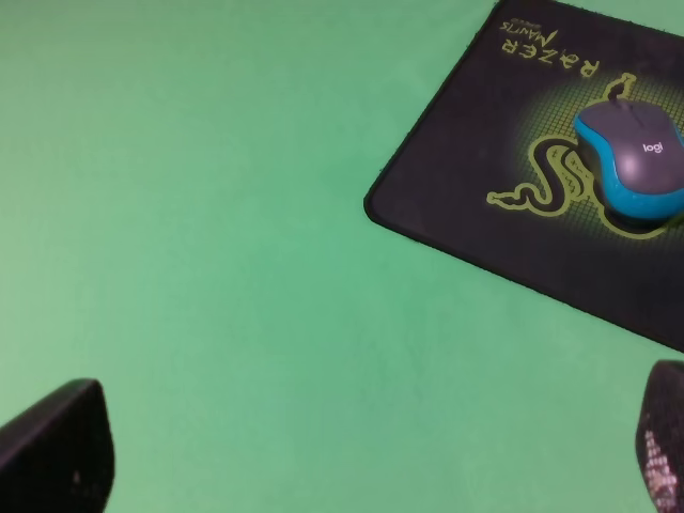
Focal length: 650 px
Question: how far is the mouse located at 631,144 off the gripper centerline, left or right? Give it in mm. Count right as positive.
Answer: 169

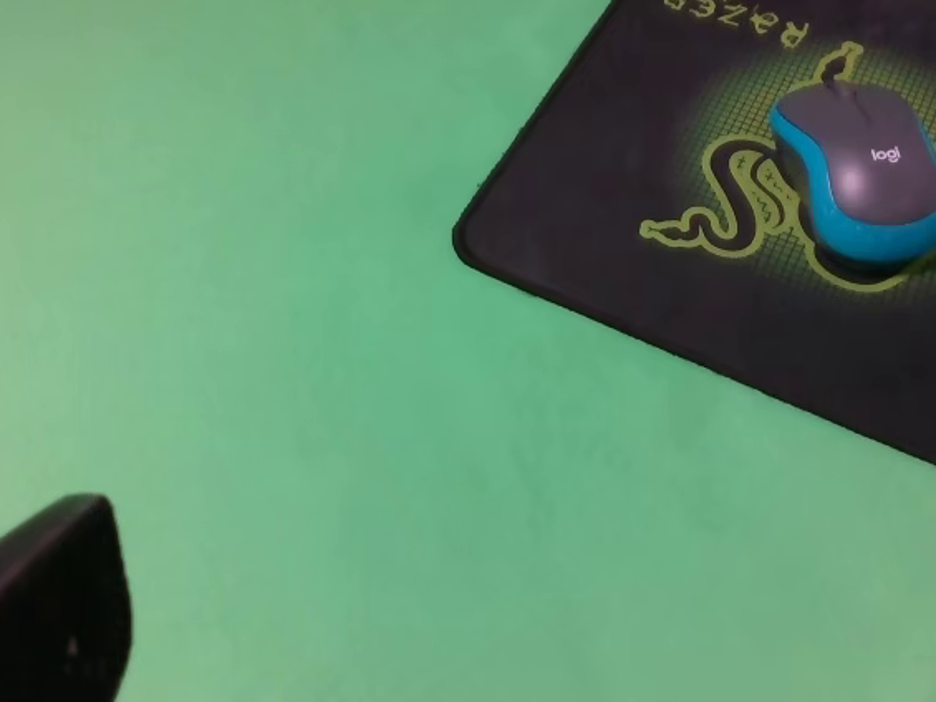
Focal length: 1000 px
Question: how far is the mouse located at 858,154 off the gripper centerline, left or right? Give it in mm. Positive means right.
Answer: 144

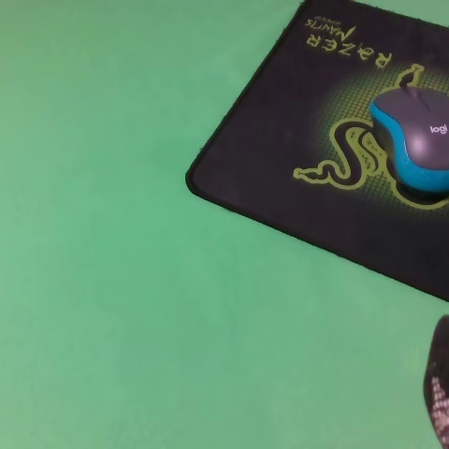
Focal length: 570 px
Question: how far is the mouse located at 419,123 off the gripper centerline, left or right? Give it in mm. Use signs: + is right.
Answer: 170

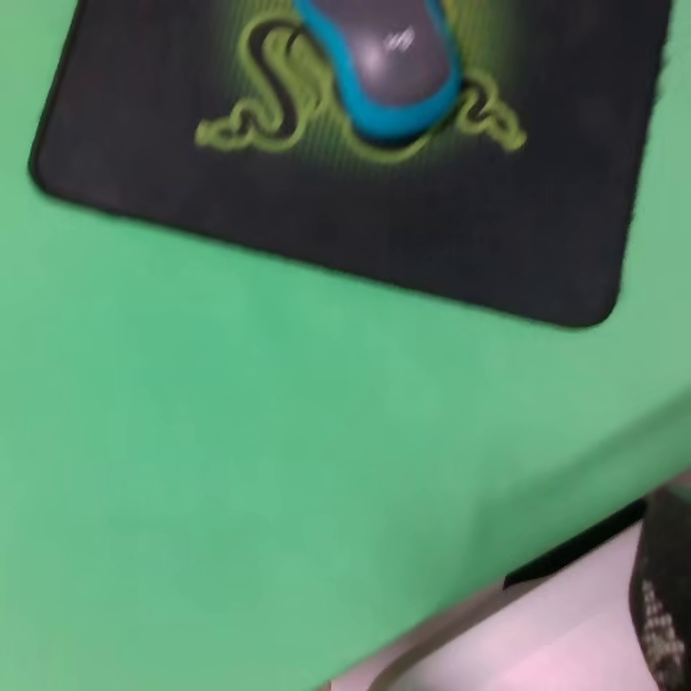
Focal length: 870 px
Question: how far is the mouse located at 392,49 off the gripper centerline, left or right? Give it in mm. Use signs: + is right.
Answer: 65

